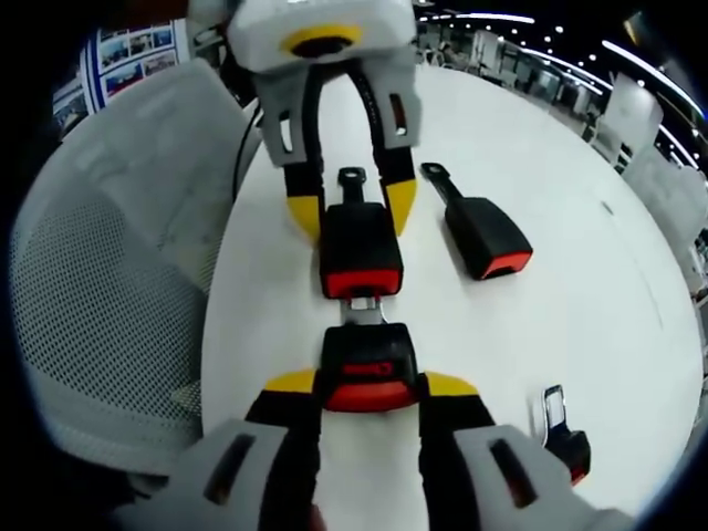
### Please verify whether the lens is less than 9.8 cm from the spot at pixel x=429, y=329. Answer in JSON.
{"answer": false}

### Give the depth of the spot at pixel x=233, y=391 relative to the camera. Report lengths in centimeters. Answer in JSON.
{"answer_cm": 11.7}

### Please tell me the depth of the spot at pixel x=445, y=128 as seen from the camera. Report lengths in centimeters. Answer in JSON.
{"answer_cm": 32.7}

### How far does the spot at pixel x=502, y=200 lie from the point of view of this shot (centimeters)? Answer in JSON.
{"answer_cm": 21.9}

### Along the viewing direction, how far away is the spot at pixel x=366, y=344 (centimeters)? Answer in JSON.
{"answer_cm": 11.7}

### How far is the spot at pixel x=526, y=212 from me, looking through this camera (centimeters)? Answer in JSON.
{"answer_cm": 21.1}

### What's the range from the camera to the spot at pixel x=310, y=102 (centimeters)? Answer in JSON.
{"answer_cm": 10.8}

